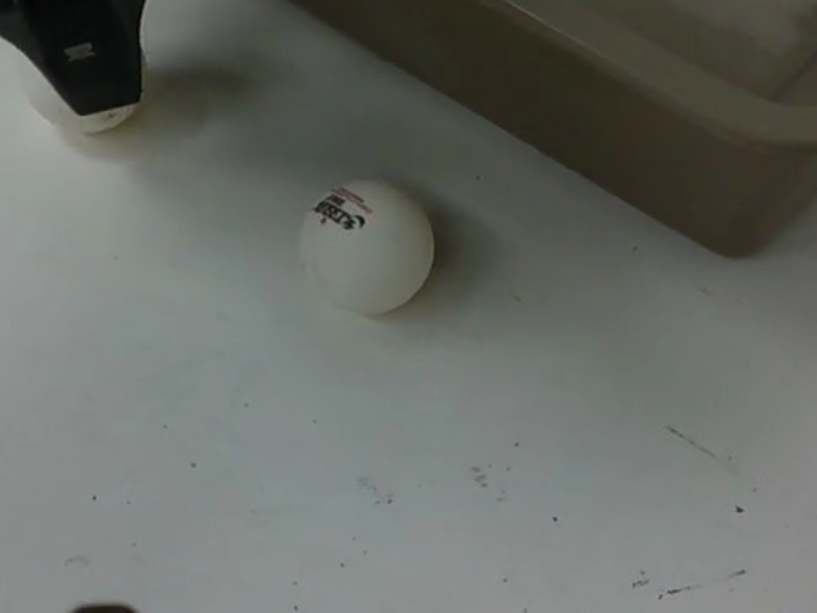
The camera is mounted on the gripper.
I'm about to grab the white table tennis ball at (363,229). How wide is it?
3.8 cm wide.
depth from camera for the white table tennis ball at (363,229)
The depth is 43.5 cm.
